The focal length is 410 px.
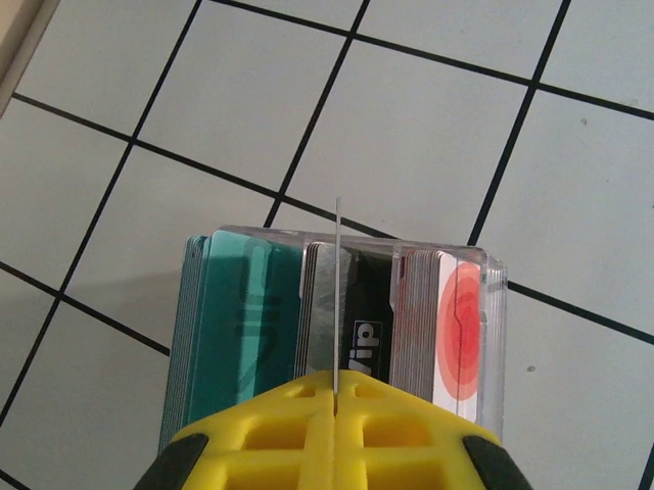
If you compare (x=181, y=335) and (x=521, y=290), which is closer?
(x=181, y=335)

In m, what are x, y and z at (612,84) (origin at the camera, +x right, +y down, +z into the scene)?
(0.140, -0.080, 0.195)

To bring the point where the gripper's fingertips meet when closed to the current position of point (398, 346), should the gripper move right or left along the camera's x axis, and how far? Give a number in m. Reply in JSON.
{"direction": "right", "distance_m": 0.024}

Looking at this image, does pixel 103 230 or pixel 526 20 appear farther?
pixel 103 230

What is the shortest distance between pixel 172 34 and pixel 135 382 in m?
0.206

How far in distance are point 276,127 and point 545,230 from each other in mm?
148

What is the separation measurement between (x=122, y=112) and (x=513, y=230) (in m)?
0.232

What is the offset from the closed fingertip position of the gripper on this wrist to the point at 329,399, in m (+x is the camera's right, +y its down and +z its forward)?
(-0.001, -0.005, -0.017)

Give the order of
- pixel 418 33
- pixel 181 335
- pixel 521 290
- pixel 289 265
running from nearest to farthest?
pixel 181 335 < pixel 289 265 < pixel 521 290 < pixel 418 33

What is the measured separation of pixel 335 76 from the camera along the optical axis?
0.222 meters

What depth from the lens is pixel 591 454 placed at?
17.3 centimetres

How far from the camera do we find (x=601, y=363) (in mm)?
177

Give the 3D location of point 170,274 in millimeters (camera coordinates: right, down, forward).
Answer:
(-85, 15, 222)

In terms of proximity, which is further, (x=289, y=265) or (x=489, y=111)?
(x=489, y=111)

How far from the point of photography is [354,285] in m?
0.152

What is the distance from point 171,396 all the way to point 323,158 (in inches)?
5.41

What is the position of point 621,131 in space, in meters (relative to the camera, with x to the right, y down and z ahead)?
(0.142, -0.055, 0.191)

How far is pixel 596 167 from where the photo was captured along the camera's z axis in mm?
190

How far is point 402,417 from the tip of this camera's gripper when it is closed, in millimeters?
26

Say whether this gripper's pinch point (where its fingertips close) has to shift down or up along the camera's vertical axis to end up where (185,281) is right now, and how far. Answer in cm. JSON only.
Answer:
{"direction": "up", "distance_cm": 2.3}

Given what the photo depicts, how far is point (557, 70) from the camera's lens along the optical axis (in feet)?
0.659

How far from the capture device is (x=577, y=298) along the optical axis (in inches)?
7.21

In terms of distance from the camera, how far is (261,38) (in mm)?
234

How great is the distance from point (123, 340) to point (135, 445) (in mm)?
55

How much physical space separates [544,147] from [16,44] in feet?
1.104

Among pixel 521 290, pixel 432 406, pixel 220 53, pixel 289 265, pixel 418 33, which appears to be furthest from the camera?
pixel 220 53

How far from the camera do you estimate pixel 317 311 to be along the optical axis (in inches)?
5.65
